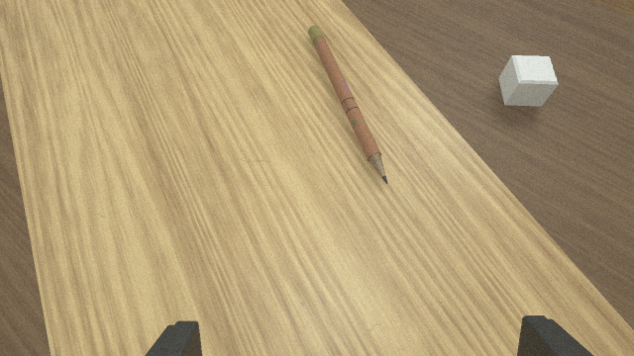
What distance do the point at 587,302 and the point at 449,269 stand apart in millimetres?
67

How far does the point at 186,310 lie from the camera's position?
0.186 m

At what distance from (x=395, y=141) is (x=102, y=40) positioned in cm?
22.8

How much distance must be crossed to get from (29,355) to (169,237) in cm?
8.1

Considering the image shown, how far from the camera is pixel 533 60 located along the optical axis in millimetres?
231

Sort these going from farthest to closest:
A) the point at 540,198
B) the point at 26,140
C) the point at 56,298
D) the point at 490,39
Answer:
the point at 490,39
the point at 26,140
the point at 540,198
the point at 56,298

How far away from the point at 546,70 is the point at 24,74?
1.135 ft

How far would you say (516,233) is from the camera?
0.662ft

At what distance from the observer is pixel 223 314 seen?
185mm

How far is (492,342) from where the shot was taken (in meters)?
0.177

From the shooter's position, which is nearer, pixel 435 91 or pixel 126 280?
pixel 126 280

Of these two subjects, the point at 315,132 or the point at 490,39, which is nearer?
the point at 315,132

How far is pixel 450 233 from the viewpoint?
202 mm

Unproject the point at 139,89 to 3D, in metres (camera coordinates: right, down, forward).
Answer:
(-0.121, -0.060, 0.255)

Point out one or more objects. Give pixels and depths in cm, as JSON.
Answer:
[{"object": "pen", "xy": [348, 101], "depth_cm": 23.6}, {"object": "cube", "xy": [527, 80], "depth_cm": 22.3}]

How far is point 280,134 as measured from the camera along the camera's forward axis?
9.26 inches

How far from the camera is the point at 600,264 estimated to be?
0.193 m

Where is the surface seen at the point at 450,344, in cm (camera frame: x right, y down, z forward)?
(6.3, 7.8, 17.6)
